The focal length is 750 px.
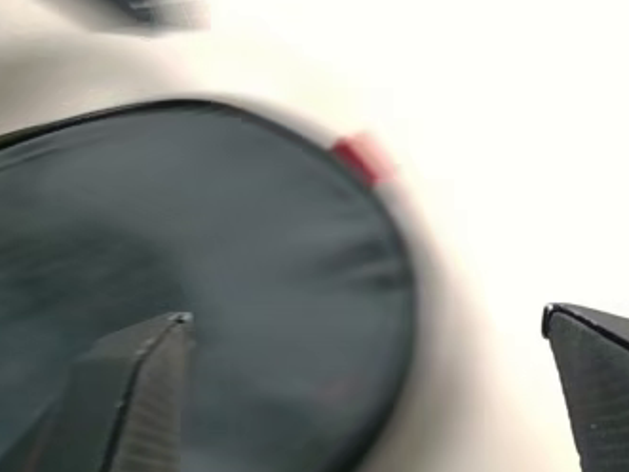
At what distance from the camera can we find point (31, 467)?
0.066m

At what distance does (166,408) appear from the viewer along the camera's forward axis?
0.279ft

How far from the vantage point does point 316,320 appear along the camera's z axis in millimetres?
225

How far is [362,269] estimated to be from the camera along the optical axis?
24.1cm

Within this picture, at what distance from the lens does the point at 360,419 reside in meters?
0.204

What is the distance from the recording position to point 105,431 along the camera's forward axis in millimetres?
69

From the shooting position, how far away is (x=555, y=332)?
106 millimetres

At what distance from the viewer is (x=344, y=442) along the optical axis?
19.8 centimetres

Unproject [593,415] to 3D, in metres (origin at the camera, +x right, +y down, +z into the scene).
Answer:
(0.034, 0.022, 0.091)

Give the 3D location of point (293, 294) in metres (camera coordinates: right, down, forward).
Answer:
(-0.007, 0.018, 0.232)

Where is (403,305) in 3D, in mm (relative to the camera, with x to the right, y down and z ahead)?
(28, 22, 233)

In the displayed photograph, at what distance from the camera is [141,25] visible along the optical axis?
0.226 m
